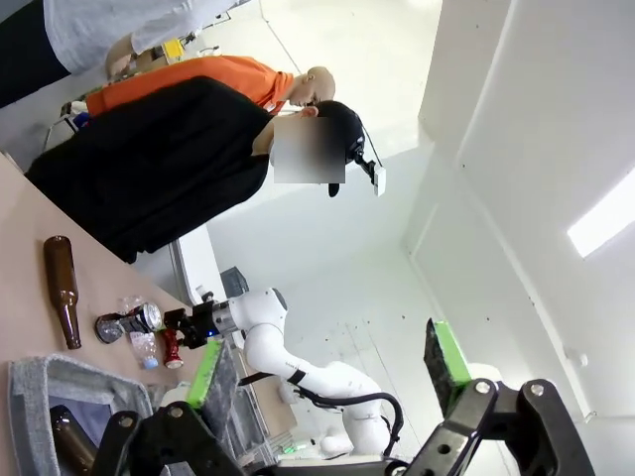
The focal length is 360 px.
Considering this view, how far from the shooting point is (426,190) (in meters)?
3.003

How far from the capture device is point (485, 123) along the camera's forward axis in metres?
1.893

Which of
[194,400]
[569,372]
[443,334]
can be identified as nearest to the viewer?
[194,400]

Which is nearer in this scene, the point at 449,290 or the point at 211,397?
the point at 211,397

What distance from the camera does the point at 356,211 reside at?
3269 millimetres

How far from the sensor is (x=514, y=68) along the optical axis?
1.451 m

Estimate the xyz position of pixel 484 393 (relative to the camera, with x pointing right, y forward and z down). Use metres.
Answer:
(0.046, 0.087, 0.042)

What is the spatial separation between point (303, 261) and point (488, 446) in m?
2.925

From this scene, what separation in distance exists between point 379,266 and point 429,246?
81.7 centimetres

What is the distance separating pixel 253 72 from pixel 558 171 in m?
1.498

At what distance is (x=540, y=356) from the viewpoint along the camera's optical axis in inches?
85.92

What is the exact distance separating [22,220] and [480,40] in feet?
6.667

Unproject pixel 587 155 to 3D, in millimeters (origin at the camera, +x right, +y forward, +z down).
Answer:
(1226, 1268, -404)

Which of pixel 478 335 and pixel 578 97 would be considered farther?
pixel 478 335

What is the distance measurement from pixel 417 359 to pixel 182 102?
3.581 meters

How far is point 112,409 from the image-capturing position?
1.691ft

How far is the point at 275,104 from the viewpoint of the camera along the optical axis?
4.275 feet

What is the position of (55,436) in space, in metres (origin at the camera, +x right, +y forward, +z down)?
(-0.331, 0.314, 0.243)

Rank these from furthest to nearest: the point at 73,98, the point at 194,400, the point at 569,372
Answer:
the point at 73,98 → the point at 569,372 → the point at 194,400

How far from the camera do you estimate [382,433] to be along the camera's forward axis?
0.881 meters

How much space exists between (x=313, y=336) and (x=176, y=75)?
3.390 m

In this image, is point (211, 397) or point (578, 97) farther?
point (578, 97)

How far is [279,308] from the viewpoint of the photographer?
2.867 ft
